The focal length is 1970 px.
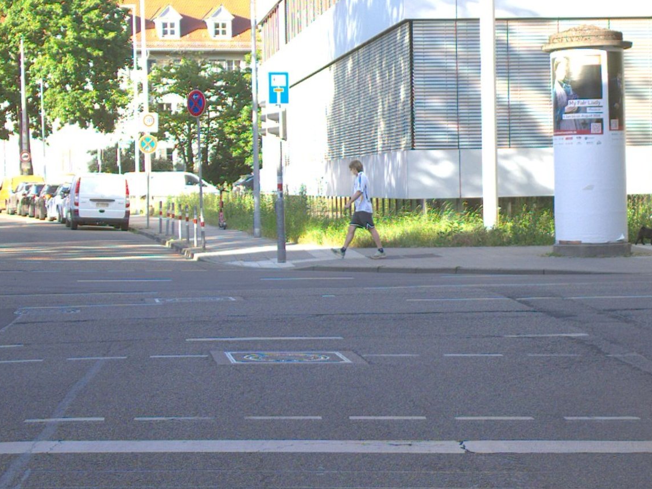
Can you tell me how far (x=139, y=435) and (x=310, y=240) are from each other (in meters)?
33.0

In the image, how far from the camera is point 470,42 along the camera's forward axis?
47.0 meters

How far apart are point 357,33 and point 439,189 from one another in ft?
47.2

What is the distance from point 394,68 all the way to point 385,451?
42170mm

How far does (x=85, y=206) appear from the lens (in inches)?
2620

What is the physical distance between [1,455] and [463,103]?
120 feet

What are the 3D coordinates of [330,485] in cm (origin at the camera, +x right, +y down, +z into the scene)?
(3, 124, 1016)

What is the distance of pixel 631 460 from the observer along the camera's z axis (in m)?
11.2

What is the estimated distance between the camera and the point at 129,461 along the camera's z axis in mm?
11051

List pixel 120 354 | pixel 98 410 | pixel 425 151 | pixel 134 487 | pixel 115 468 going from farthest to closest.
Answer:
pixel 425 151 → pixel 120 354 → pixel 98 410 → pixel 115 468 → pixel 134 487

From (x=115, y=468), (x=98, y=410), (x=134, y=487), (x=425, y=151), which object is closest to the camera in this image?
(x=134, y=487)

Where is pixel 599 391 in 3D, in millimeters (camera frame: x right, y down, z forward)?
(2034, 1082, 14614)

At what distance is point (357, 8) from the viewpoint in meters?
60.1

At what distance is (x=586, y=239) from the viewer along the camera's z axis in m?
36.3

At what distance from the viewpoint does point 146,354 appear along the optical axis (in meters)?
17.3

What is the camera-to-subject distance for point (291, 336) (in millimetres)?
19159

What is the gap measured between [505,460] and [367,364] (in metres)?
5.11

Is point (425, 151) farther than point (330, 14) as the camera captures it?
No

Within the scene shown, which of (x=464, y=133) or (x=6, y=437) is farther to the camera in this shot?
(x=464, y=133)

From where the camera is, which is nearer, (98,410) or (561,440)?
(561,440)

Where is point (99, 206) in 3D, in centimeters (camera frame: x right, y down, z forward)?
(-724, -121, 6282)

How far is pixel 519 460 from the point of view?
11.2 m

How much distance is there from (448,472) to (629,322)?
33.2ft
